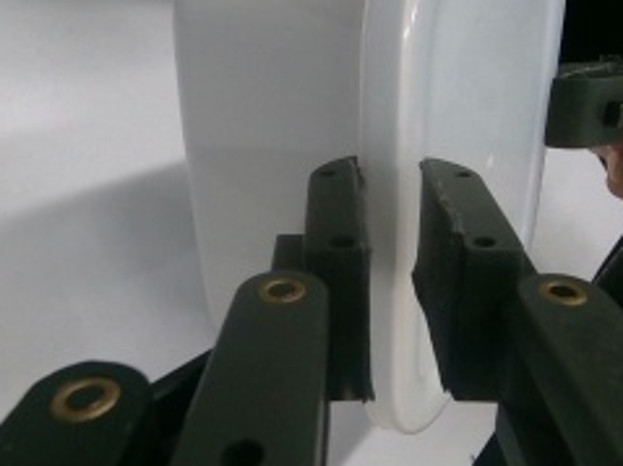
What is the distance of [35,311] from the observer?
0.162 metres

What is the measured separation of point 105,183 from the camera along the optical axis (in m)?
0.191

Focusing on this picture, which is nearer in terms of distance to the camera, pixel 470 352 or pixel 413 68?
pixel 470 352

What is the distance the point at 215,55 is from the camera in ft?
0.489

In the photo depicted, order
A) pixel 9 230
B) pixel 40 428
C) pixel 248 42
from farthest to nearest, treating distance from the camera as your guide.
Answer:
pixel 9 230
pixel 248 42
pixel 40 428

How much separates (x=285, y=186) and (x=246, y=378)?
0.093 m

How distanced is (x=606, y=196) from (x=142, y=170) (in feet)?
1.654

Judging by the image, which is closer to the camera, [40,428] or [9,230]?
[40,428]

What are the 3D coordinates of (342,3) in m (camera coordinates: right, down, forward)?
(0.007, -0.049, 0.119)

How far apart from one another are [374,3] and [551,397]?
80mm

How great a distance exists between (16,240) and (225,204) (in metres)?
0.060

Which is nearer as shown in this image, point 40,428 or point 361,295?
point 40,428

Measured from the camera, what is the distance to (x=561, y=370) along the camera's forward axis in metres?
0.061

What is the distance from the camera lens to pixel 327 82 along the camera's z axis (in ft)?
0.415

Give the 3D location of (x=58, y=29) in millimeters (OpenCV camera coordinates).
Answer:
(-88, -71, 201)

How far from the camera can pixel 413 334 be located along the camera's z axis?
13.9 cm

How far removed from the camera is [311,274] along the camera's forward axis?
8.2 cm

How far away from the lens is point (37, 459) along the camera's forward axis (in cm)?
5.4

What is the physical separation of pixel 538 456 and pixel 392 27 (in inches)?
3.12

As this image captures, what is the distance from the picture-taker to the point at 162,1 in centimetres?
24.0

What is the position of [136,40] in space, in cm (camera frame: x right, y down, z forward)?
(-6.7, -7.5, 22.2)

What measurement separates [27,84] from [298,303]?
154mm

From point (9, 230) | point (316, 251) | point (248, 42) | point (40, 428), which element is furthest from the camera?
point (9, 230)
